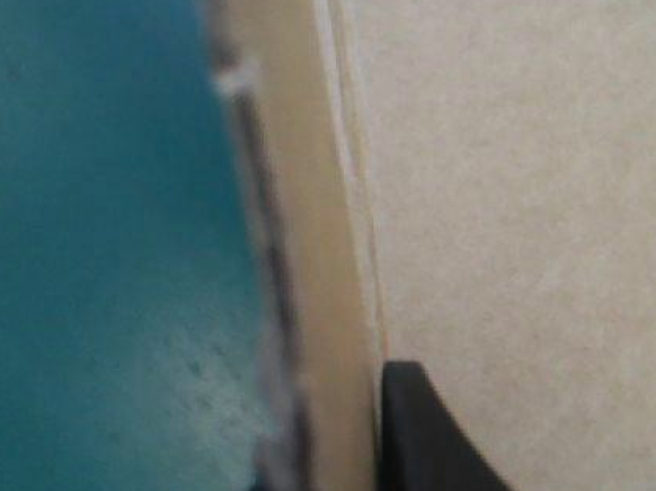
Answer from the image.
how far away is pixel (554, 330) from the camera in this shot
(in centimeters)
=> 23 centimeters
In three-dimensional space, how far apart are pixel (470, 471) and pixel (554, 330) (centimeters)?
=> 15 centimeters
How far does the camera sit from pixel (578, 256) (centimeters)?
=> 23 centimeters
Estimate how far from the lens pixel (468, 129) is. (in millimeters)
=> 222 millimeters
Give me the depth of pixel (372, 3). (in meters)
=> 0.22 meters
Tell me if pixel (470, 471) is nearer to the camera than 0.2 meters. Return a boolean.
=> true
